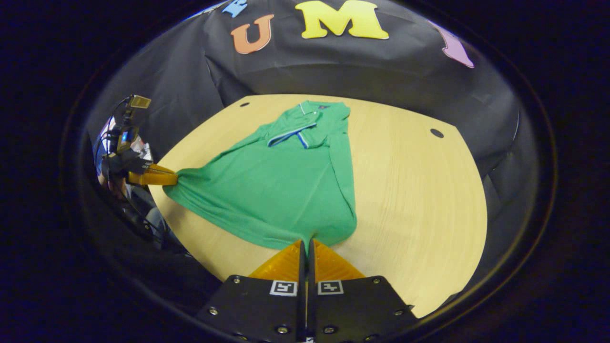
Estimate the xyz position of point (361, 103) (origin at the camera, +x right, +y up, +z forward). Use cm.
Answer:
(20.4, 29.6, 47.0)

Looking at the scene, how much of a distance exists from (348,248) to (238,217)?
0.17m

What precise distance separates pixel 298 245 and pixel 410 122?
48.8 cm

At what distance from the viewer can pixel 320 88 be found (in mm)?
550

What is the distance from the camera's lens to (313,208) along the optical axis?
0.728ft

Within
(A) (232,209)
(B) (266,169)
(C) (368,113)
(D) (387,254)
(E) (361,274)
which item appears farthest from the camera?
(C) (368,113)

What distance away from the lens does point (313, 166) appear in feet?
0.91

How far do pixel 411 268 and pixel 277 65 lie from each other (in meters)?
0.84

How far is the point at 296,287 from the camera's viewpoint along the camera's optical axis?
61 mm

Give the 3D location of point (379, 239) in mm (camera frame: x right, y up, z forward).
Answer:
(102, -101, 177)

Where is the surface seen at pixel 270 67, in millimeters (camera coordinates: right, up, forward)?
(-161, 561, 519)

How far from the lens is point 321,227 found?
199 millimetres

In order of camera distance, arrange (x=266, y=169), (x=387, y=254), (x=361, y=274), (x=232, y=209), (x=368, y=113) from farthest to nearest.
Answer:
(x=368, y=113), (x=266, y=169), (x=232, y=209), (x=387, y=254), (x=361, y=274)

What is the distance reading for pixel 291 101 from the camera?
1.781 ft

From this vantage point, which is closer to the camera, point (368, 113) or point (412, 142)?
point (412, 142)

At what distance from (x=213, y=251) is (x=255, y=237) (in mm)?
87

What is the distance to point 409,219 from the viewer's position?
187 millimetres

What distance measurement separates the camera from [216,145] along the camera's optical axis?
0.39 meters

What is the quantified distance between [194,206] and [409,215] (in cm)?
38.6

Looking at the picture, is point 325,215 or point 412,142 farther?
point 412,142

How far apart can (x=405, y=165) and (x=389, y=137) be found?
102 millimetres

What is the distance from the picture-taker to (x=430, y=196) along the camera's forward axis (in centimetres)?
20.4

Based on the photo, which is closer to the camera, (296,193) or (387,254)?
(387,254)
